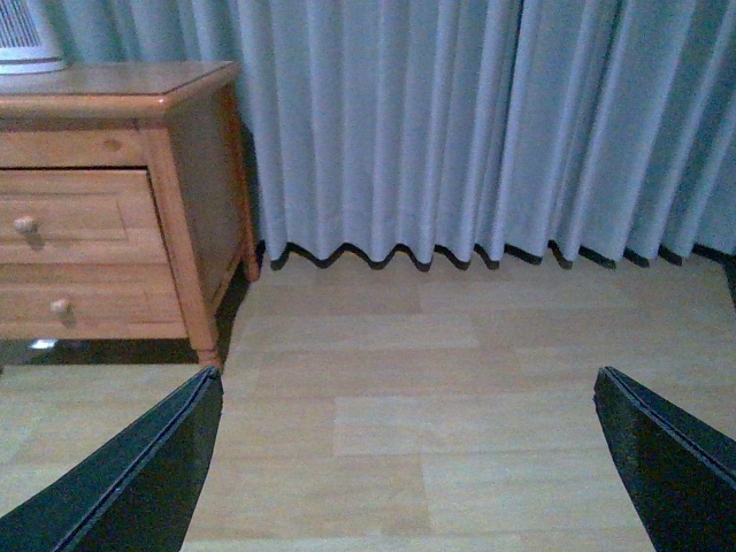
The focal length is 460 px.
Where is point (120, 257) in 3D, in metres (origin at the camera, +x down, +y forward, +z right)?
(-0.036, 0.675, -0.368)

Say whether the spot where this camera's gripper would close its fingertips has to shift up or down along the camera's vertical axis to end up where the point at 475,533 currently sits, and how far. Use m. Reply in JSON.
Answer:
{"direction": "down", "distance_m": 0.321}

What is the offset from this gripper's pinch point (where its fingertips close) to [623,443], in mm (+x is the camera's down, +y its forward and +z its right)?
(10, -11, 43)

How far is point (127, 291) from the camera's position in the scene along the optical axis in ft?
2.303

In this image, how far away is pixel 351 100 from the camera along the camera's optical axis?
3.117 feet

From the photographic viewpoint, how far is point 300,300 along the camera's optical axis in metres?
1.119

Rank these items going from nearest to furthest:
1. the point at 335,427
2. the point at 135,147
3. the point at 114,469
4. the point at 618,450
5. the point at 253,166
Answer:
the point at 114,469
the point at 618,450
the point at 135,147
the point at 335,427
the point at 253,166

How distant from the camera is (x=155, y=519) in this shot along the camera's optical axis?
0.249 ft

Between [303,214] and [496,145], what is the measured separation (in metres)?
0.470

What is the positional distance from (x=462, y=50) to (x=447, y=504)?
0.830 meters

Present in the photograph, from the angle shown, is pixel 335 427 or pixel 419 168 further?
pixel 419 168

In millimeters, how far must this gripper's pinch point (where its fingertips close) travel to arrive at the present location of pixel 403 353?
857

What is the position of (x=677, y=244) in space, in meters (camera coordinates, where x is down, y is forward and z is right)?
(-0.094, 1.151, 0.785)

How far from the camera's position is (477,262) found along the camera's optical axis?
4.172 ft

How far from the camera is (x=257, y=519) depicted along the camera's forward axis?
0.637m

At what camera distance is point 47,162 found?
1.975 feet

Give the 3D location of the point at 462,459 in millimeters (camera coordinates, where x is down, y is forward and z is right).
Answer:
(282, 724, 150)

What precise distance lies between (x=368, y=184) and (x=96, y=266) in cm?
58.7

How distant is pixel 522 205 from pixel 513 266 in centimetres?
20.1

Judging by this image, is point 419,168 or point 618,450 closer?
point 618,450

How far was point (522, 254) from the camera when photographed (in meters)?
1.317

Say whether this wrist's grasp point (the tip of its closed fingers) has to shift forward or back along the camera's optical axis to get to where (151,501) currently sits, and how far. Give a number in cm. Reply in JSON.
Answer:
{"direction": "back", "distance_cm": 2.6}

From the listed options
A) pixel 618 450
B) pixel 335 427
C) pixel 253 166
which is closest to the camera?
pixel 618 450

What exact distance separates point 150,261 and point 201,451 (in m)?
0.662

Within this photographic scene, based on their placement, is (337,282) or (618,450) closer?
(618,450)

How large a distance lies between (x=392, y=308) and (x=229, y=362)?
1.277 ft

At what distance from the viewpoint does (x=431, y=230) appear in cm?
110.8
